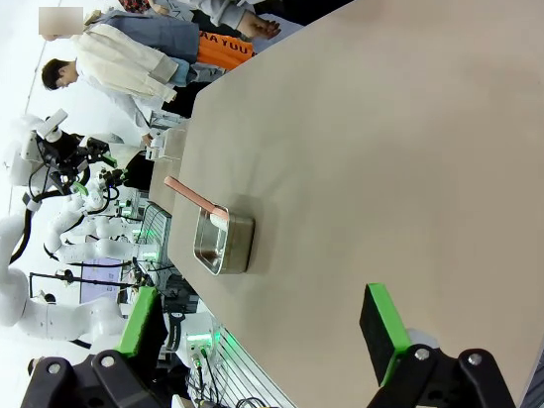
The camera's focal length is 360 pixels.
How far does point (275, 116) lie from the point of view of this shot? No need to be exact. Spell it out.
Twenty-five inches
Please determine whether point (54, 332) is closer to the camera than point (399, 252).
No
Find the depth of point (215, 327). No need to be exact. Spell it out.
Forty-three inches
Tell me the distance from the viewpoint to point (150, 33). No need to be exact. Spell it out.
Sixty-eight inches
